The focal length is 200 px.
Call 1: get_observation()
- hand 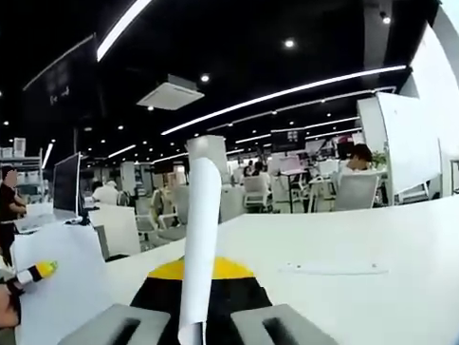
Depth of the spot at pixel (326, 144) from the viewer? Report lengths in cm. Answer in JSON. {"answer_cm": 531}
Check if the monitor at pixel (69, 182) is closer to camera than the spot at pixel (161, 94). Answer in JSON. {"answer": true}
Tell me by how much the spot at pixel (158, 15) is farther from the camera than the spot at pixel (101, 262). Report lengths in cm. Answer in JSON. {"answer_cm": 139}
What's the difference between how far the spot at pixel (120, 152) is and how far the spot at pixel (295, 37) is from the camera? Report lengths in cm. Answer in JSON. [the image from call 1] {"answer_cm": 217}
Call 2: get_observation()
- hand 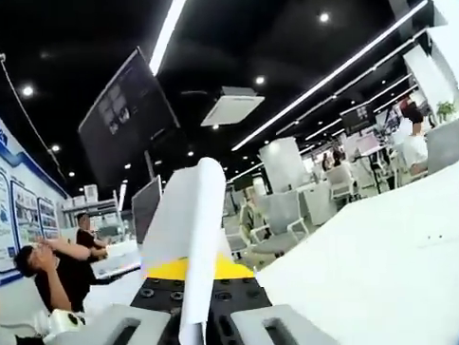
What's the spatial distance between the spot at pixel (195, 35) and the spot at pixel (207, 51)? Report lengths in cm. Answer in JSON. {"answer_cm": 35}
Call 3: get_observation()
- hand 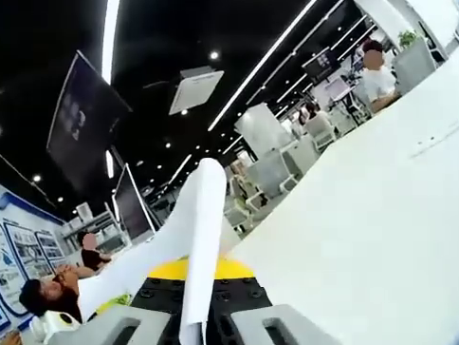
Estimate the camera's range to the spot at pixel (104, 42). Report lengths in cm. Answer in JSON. {"answer_cm": 129}
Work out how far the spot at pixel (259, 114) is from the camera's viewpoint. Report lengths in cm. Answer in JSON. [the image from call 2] {"answer_cm": 458}
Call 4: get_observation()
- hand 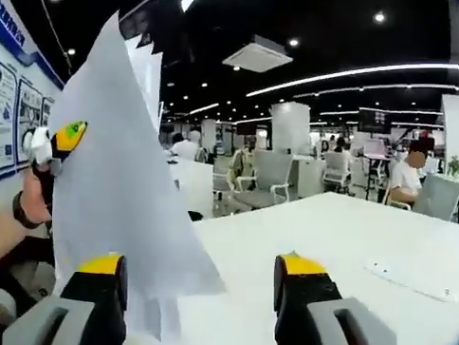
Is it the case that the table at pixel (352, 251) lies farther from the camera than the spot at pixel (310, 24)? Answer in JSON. {"answer": false}
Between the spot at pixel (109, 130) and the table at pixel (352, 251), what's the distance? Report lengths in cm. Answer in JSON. {"answer_cm": 55}
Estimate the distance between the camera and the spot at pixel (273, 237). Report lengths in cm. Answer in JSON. {"answer_cm": 52}
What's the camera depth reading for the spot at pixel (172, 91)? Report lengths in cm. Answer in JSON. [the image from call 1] {"answer_cm": 311}
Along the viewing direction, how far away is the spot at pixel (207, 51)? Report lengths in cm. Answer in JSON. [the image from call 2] {"answer_cm": 231}
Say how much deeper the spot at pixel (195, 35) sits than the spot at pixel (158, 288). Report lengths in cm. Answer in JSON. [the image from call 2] {"answer_cm": 191}
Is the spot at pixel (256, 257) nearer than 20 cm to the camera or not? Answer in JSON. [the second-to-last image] {"answer": false}
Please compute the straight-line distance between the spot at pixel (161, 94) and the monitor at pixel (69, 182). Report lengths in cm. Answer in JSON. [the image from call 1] {"answer_cm": 294}
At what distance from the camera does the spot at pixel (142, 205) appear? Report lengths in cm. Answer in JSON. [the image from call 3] {"answer_cm": 58}
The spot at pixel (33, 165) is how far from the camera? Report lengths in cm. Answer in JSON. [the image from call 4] {"answer_cm": 19}
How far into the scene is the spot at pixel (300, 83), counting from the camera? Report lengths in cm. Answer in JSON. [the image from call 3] {"answer_cm": 496}
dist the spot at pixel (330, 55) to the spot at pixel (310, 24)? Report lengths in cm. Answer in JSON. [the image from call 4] {"answer_cm": 112}
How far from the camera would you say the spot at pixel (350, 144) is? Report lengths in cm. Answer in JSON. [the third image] {"answer_cm": 68}
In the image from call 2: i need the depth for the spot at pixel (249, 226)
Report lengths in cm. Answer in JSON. {"answer_cm": 257}
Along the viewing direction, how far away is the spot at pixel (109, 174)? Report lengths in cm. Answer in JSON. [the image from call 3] {"answer_cm": 402}
